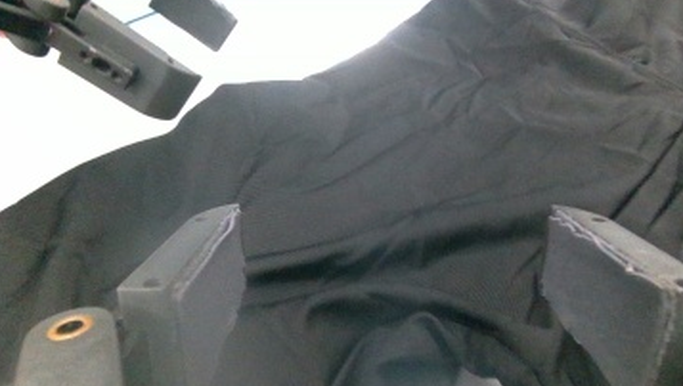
[request] camera to the spot at pixel <190, 207> distance pls
Give it in centimetres. Roughly is fine. Digits only.
[reply] 18
[request] What's the depth to the spot at pixel <458, 218> in centimetres? Roughly is fine. Digits only.
[reply] 16
[request] Let me know the depth of the wrinkled black fabric seen at <448, 165>. Give it in centimetres. Roughly is fine. Digits only.
[reply] 18
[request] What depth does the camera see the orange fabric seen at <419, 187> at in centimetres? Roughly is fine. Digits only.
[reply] Orange fabric not found
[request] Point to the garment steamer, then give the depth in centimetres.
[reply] Garment steamer not visible
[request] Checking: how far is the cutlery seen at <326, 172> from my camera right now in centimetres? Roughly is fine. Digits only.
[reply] Not found
